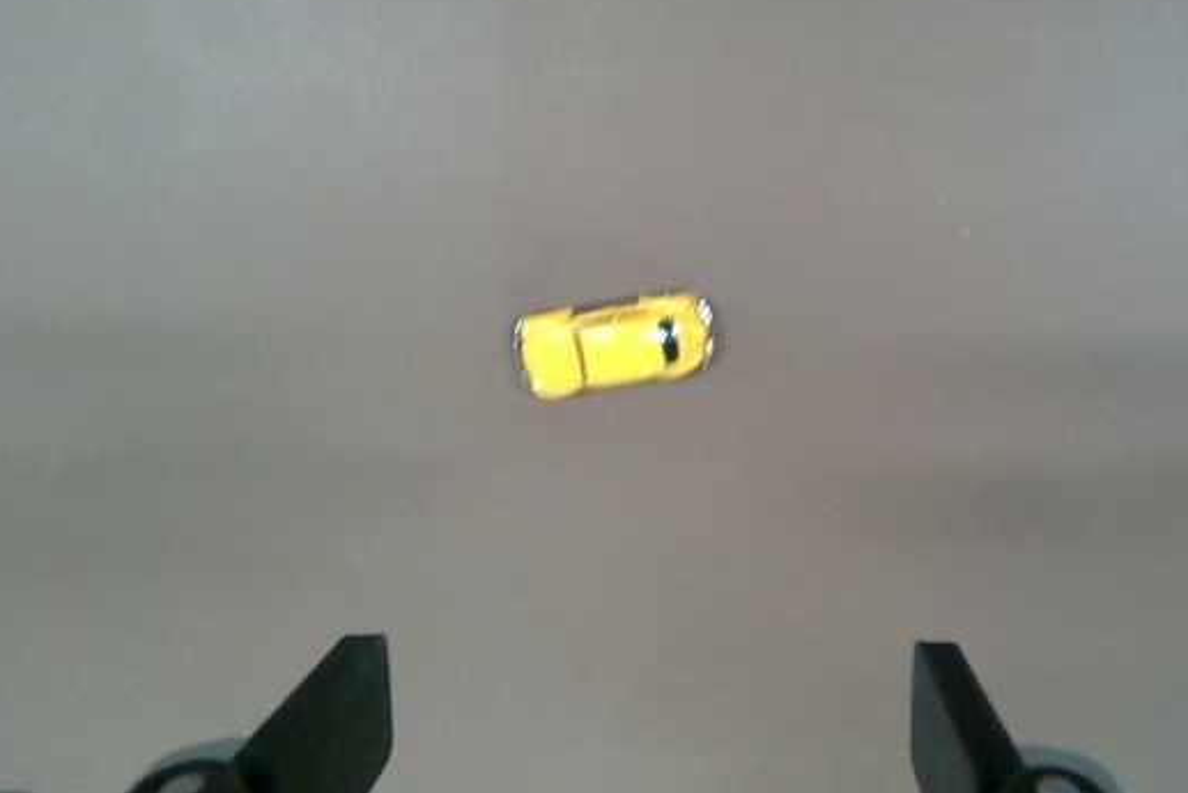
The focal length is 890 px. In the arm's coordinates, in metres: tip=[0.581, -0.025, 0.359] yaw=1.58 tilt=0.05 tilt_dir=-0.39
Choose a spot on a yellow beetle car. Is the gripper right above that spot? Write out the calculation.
Yellow beetle car: pixel (644, 339)
Spot straight below the gripper: (705, 343)
Offset right in the picture ≈ -0.033 m
Offset up in the picture ≈ 0.005 m
Picture right, in the arm's axes = (cos(yaw), sin(yaw)) = (cos(1.58), sin(1.58)) = (-0.009, 1.000)
Picture up, in the arm's axes = (-sin(yaw), cos(yaw)) = (-1.000, -0.009)
Move = offset right · picture right + offset up · picture up = -0.033 · (-0.009, 1.000) + 0.005 · (-1.000, -0.009) = (-0.005, -0.033) m
New position = tip + move = (0.581, -0.025) + (-0.005, -0.033) = (0.576, -0.058) m
Distance to move = √((-0.005)² + (-0.033)²) = 0.033 m
Lined up (within 0.02 m)? 0.033 ≥ 0.02, so no
